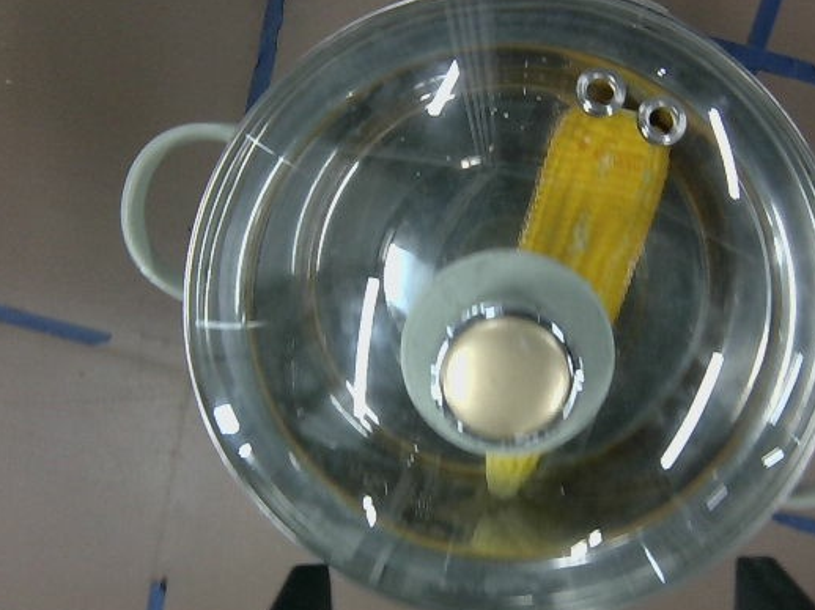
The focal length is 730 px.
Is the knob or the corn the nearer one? The knob
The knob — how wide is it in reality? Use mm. 66 millimeters
